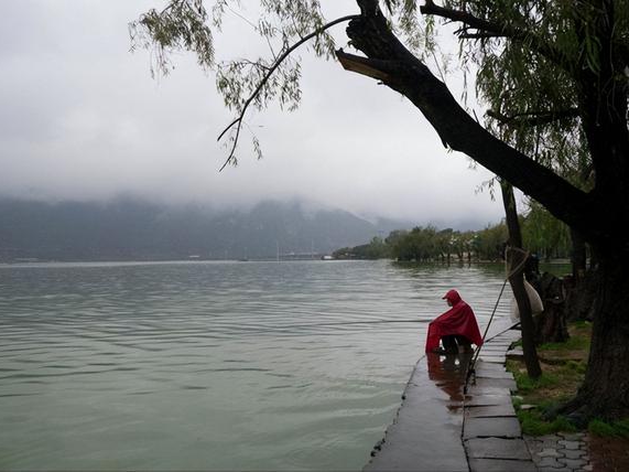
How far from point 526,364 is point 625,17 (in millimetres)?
5963

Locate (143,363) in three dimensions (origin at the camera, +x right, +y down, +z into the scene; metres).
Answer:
(-3.96, 2.95, 13.61)

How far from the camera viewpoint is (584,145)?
356 inches

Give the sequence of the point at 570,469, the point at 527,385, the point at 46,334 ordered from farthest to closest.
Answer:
the point at 46,334
the point at 527,385
the point at 570,469

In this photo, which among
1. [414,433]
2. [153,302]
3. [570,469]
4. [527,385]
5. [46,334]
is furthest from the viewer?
[153,302]

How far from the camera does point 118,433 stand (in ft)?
27.2

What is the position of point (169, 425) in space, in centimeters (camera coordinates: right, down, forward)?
(-216, 280, 870)

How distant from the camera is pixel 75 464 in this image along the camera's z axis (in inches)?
282

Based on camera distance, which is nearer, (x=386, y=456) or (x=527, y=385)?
(x=386, y=456)

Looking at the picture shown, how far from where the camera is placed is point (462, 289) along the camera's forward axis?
129 feet

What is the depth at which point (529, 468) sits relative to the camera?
17.7 feet

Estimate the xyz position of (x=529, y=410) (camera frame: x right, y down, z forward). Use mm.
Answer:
(2720, 2212, 7458)

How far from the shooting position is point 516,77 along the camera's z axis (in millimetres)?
6296

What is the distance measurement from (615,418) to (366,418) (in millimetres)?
3483

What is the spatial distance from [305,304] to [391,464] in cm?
2330

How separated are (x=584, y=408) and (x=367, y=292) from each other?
1226 inches

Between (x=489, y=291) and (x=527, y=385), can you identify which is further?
(x=489, y=291)

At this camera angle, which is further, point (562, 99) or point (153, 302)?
point (153, 302)

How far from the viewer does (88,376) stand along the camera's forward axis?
1224 cm

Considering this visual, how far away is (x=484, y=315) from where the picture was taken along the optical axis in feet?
73.6

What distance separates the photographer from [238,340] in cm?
1710

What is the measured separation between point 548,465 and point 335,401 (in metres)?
4.67

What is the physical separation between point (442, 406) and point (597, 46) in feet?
15.8
